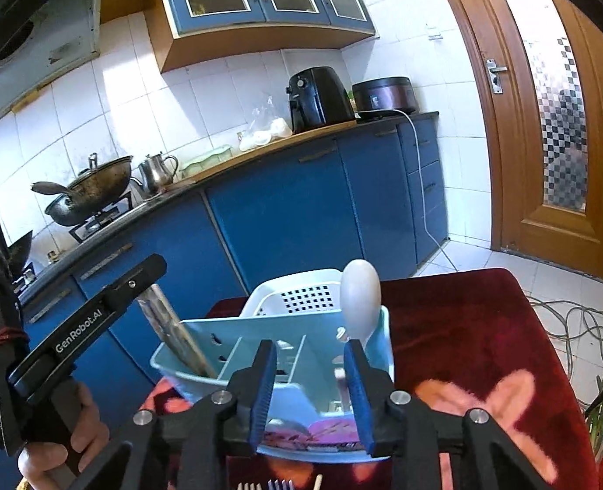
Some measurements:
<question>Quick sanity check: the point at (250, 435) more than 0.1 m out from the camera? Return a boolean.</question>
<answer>False</answer>
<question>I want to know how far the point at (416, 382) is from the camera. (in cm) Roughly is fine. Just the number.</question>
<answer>24</answer>
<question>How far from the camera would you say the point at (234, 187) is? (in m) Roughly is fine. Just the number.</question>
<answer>0.67</answer>
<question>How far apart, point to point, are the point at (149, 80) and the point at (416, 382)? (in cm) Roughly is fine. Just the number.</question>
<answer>131</answer>
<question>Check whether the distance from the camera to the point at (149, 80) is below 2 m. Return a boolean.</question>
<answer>True</answer>
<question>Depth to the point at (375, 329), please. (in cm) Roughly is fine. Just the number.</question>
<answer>17</answer>
